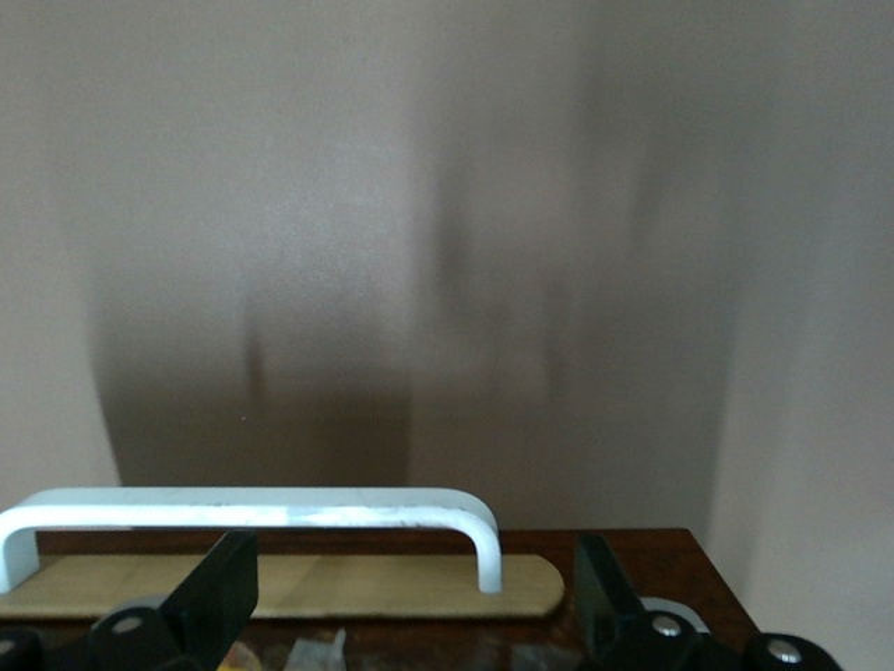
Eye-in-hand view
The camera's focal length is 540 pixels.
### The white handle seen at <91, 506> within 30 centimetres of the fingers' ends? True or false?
true

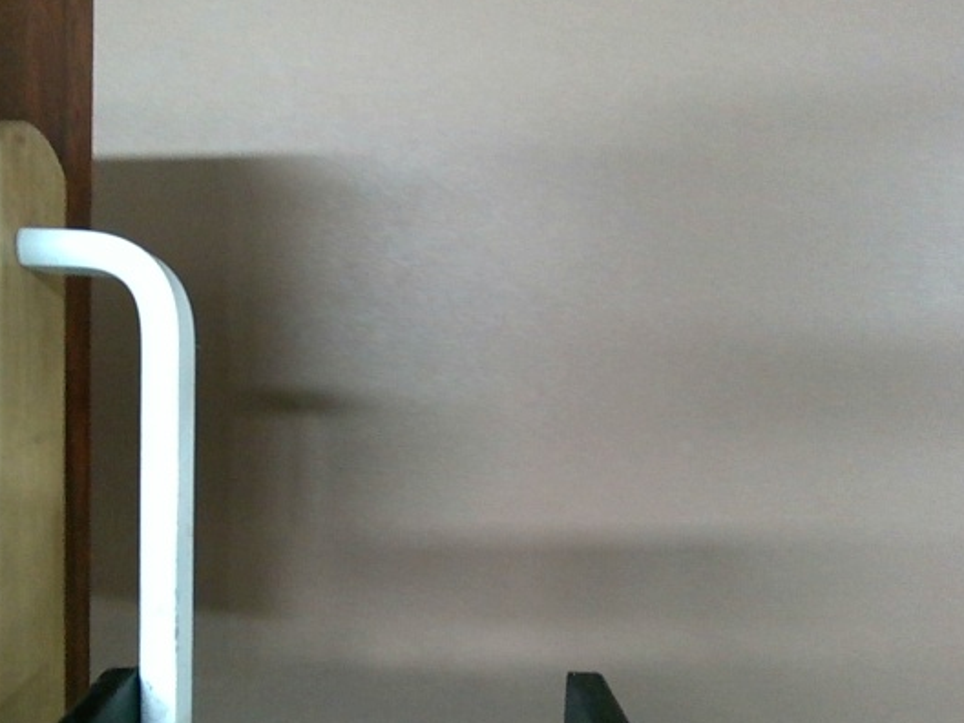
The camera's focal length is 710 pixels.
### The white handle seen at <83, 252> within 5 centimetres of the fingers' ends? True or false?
false

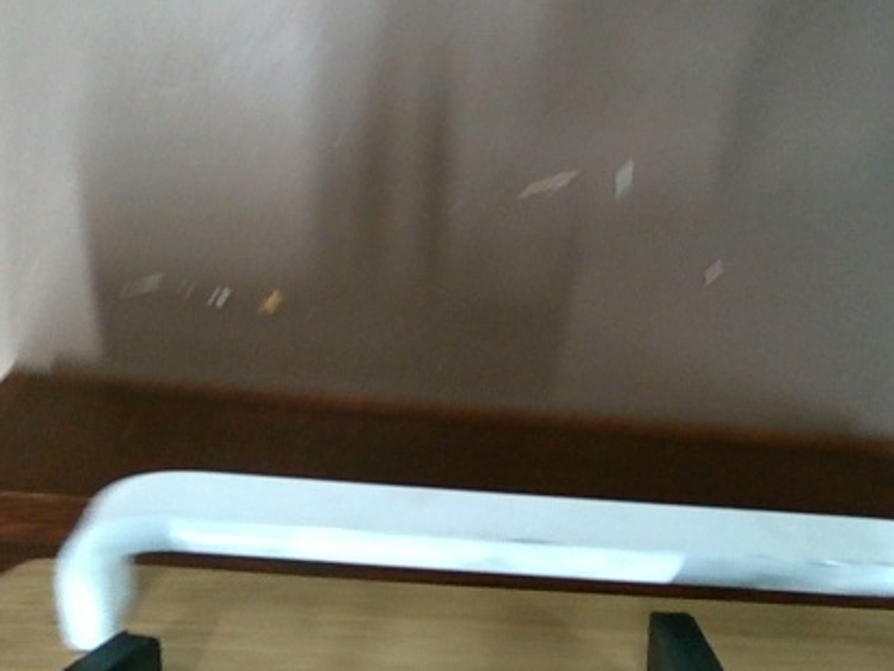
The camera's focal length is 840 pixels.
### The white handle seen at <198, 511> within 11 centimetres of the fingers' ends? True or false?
true

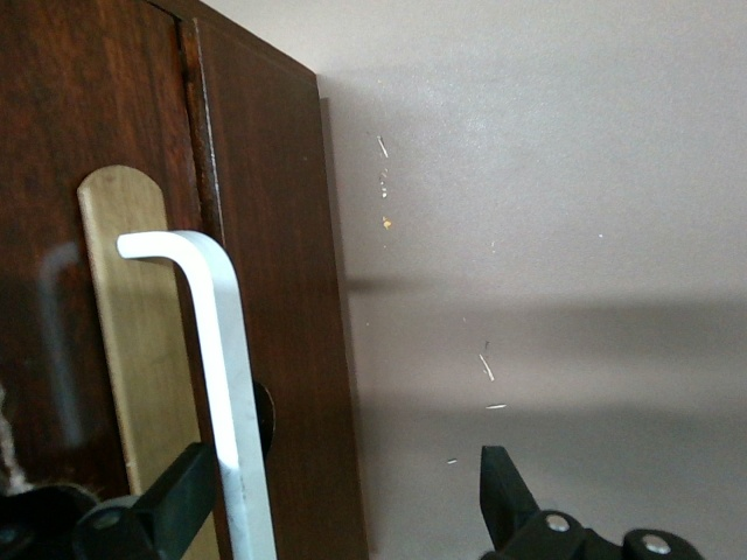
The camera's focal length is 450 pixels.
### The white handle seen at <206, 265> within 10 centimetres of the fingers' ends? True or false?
true

